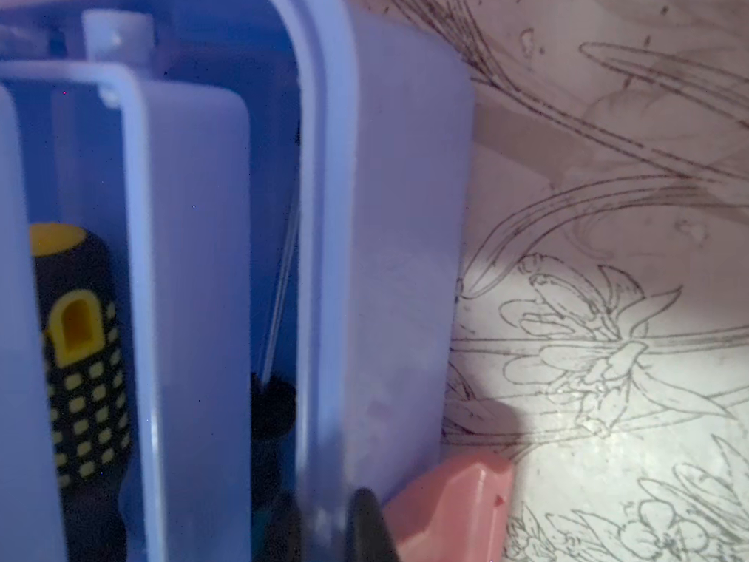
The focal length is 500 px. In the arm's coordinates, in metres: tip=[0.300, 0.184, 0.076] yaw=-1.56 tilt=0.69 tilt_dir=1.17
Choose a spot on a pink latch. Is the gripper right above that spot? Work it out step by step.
Pink latch: at (459, 533)
Where the gripper would land: (372, 476)
Error right in the picture ≈ 0.010 m
Error up in the picture ≈ -0.028 m
Picture right, in the arm's axes = (cos(yaw), sin(yaw)) = (cos(-1.56), sin(-1.56)) = (0.011, -1.000)
Picture up, in the arm's axes = (-sin(yaw), cos(yaw)) = (1.000, 0.011)
Move = error right × picture right + error up × picture up = 0.010 × (0.011, -1.000) + (-0.028) × (1.000, 0.011) = (-0.028, -0.010) m
Target = tip + move = (0.300, 0.184) + (-0.028, -0.010) = (0.272, 0.174) m
Length of the move = √((-0.028)² + (-0.010)²) = 0.030 m
Lined up (within 0.02 m)? 0.030 ≥ 0.02, so no
